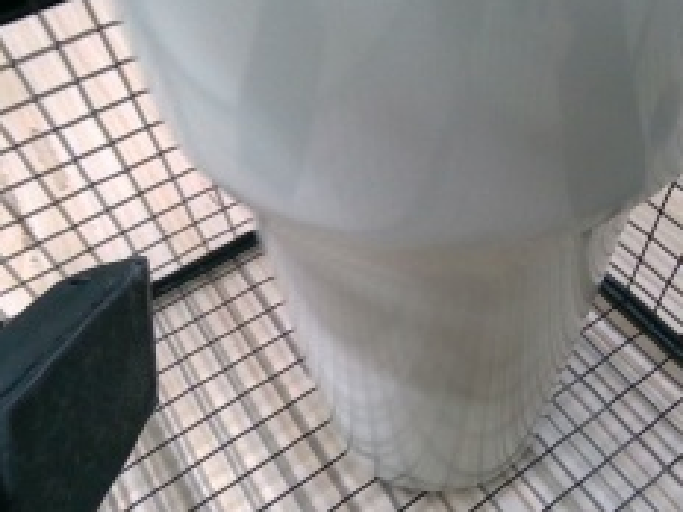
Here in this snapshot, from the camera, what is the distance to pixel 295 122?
0.071 m

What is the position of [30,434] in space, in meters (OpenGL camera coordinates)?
(-0.030, -0.017, -0.063)

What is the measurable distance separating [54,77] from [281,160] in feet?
1.130

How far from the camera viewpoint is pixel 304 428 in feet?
0.739

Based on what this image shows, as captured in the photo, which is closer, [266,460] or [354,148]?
[354,148]

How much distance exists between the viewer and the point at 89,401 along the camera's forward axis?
0.074 meters

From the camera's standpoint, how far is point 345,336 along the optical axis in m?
0.127

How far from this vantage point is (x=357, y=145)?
71 mm

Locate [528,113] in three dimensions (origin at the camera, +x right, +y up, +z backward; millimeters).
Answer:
(19, 15, -66)

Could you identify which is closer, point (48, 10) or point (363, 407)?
point (363, 407)

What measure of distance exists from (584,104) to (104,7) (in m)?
0.415

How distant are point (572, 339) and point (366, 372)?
47 mm

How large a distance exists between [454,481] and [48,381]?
15.2cm

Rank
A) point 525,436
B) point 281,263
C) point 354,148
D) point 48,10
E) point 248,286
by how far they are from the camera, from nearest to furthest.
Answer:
point 354,148, point 281,263, point 525,436, point 248,286, point 48,10

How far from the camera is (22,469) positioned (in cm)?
6.2

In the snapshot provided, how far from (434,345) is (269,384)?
13.0 cm

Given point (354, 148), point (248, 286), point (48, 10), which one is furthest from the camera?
point (48, 10)

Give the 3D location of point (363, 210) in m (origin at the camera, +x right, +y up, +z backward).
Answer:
(0.003, 0.006, -0.080)

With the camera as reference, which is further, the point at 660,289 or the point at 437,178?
the point at 660,289

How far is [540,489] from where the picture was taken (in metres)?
0.204

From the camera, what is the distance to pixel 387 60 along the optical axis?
0.061 meters

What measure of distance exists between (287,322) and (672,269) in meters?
0.153

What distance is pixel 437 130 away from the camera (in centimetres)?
6.7
